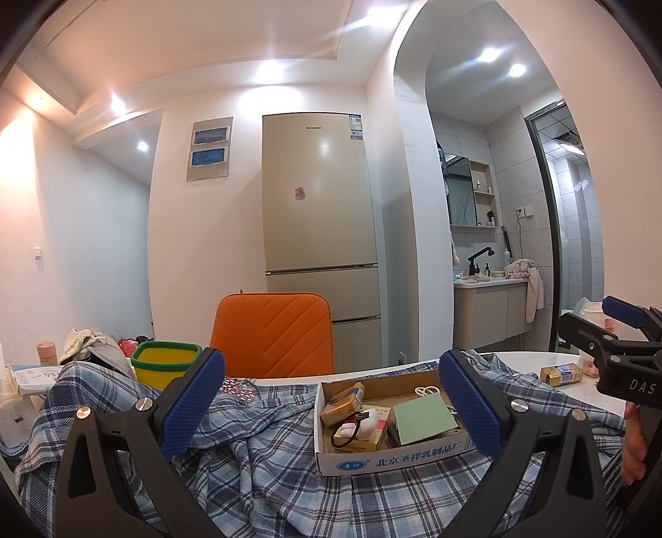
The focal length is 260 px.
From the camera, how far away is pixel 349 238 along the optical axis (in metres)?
1.169

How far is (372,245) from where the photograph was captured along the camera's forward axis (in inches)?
46.77

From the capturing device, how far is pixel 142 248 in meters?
2.691

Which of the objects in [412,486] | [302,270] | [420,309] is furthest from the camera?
[420,309]

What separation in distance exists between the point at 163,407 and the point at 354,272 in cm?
112.5

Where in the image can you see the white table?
(579, 389)

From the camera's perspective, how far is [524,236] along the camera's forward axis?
1.657 meters

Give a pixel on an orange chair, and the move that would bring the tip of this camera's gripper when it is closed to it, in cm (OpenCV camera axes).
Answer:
[271, 335], offset (-14.5, 11.4, 48.3)

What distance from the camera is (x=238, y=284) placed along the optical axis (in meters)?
1.578

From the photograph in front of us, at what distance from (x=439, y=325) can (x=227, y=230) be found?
1.433m

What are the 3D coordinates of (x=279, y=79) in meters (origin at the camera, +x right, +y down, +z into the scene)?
(-0.400, -1.553, 1.534)

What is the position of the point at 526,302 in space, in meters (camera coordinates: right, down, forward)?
(1.428, 0.189, 1.431)

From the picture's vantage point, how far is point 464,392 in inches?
3.16

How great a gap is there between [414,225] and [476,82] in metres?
1.413

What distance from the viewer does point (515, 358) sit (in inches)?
18.03

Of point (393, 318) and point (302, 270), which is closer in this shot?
point (302, 270)

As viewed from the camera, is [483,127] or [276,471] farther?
[483,127]

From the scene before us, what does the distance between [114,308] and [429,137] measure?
354.3cm

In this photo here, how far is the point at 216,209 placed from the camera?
1543 mm
